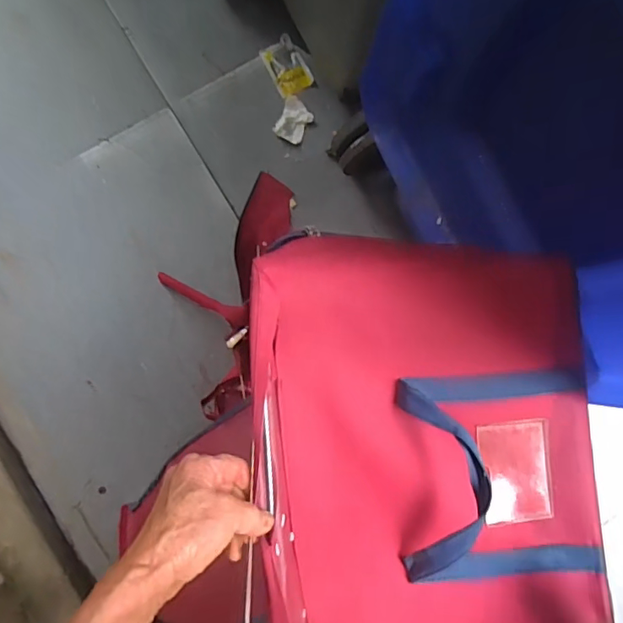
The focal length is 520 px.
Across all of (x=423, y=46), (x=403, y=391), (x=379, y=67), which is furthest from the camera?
(x=379, y=67)

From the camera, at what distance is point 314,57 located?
102.7cm

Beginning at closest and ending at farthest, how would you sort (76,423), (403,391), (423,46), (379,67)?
(403,391), (423,46), (379,67), (76,423)

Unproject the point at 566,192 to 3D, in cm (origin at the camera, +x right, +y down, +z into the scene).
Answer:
(24.3, -11.3, 49.3)

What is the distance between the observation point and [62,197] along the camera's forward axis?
1.022 meters

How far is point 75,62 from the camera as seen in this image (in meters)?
1.067

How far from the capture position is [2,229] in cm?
101.0

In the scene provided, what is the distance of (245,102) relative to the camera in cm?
106.7

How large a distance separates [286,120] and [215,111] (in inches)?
5.79

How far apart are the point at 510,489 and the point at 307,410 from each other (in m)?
0.201

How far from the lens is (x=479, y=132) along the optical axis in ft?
1.852

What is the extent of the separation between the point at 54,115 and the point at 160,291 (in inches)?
16.27

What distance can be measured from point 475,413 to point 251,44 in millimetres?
949

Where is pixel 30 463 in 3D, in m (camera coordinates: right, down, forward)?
(-0.528, 0.285, 0.974)

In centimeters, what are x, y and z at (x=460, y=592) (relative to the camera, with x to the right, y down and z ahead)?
(13.3, 25.1, 46.3)

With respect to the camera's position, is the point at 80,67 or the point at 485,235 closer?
the point at 485,235

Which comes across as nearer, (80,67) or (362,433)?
(362,433)

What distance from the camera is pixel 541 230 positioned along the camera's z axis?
0.555 meters

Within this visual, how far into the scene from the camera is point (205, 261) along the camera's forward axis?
1027 mm

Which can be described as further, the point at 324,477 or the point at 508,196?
the point at 508,196

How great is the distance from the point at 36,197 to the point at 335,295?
2.717ft

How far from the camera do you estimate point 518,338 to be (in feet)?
1.535

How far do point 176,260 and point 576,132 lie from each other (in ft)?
2.500
